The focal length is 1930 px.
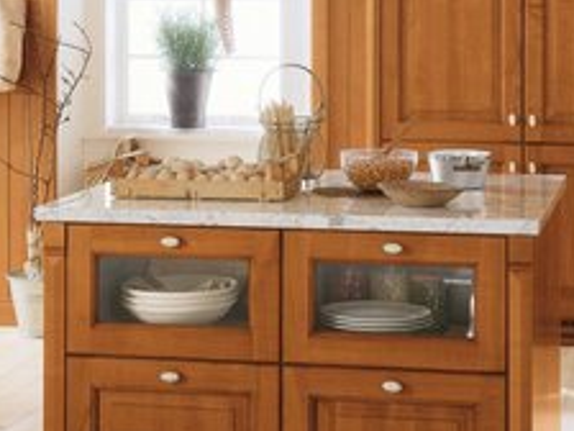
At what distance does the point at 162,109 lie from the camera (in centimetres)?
874

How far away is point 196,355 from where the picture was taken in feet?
16.1

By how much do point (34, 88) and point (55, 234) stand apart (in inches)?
124

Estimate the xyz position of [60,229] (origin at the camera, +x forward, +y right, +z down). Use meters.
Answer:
(4.93, -0.58, 0.04)

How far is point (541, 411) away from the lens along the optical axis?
5.08 metres

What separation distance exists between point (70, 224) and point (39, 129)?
10.3 ft

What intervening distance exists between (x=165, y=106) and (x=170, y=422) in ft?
12.9

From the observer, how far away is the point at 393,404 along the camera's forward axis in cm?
482

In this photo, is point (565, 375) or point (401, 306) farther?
point (565, 375)

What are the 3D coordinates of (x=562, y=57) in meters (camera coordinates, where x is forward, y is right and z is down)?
(7.62, 1.09, -0.62)

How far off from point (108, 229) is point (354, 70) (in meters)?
3.02

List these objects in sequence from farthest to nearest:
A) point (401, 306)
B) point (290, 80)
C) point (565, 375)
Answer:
1. point (290, 80)
2. point (565, 375)
3. point (401, 306)

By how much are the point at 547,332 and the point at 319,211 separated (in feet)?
2.50

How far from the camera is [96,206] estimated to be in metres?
4.97

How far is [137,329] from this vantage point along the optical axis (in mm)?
4917

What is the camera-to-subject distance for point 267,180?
502 cm

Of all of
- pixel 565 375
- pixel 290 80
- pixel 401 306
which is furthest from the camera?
pixel 290 80

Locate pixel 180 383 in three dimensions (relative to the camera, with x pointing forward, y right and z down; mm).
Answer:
(4906, -270, 426)

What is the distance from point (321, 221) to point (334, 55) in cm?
304

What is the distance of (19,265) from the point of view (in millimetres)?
8125

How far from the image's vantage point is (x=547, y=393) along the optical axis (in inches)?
207

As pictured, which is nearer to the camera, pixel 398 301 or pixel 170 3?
pixel 398 301
